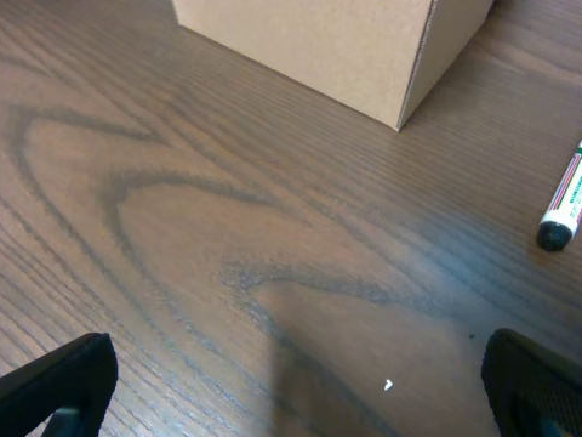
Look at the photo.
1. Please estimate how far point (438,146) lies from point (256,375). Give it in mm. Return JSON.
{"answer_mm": 165}
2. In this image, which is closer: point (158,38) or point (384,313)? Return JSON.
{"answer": "point (384,313)"}
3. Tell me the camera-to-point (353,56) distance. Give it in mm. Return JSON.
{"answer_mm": 217}
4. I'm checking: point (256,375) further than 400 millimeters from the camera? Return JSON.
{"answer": false}
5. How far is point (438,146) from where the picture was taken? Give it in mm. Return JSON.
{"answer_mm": 236}
